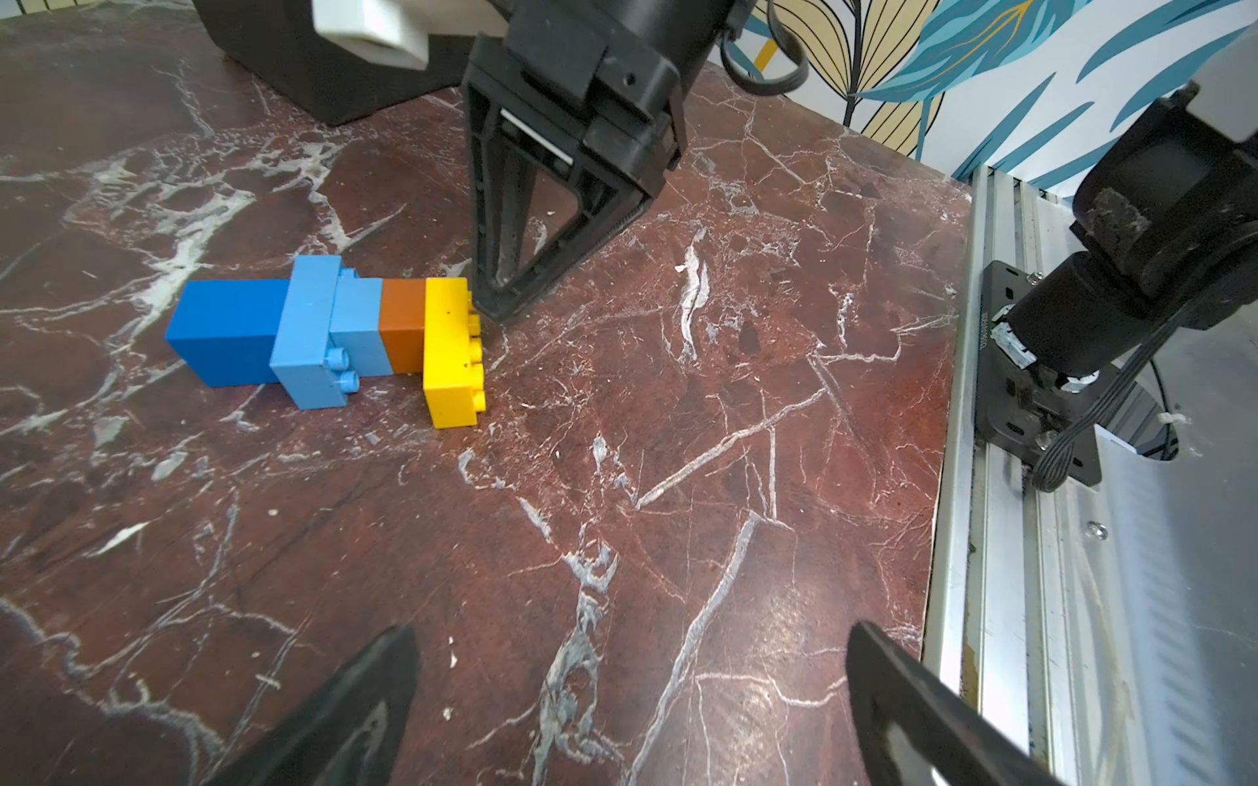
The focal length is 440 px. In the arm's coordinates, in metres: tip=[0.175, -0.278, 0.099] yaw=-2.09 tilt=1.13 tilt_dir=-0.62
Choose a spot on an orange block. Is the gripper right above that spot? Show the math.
Orange block: at (403, 290)
Spot straight below the gripper: (580, 684)
Offset right in the picture: about -0.097 m
Offset up in the picture: about 0.146 m
Picture right, in the arm's axes = (cos(yaw), sin(yaw)) = (cos(-2.09), sin(-2.09)) = (-0.496, -0.868)
Picture up, in the arm's axes = (-sin(yaw), cos(yaw)) = (0.868, -0.496)
Move = offset right * picture right + offset up * picture up = -0.097 * (-0.496, -0.868) + 0.146 * (0.868, -0.496) = (0.175, 0.012) m
Target = tip + move = (0.175, -0.278) + (0.175, 0.012) = (0.350, -0.266) m
Distance to move = sqrt(0.175^2 + 0.012^2) = 0.175 m
Lined up (within 0.02 m)? 0.175 >= 0.02, so no
